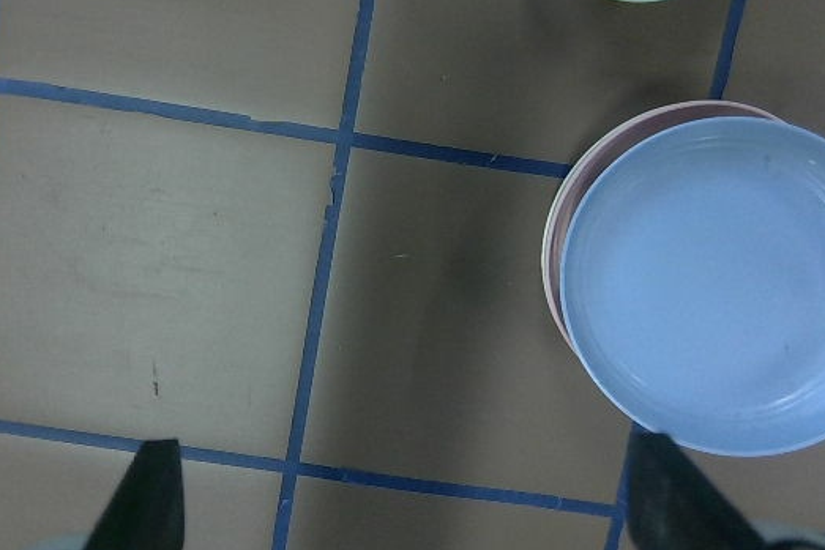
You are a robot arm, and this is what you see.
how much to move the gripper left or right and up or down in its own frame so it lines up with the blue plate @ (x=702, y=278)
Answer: 0.233 m right; 0.039 m down
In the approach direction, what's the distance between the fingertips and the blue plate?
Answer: 0.336 m
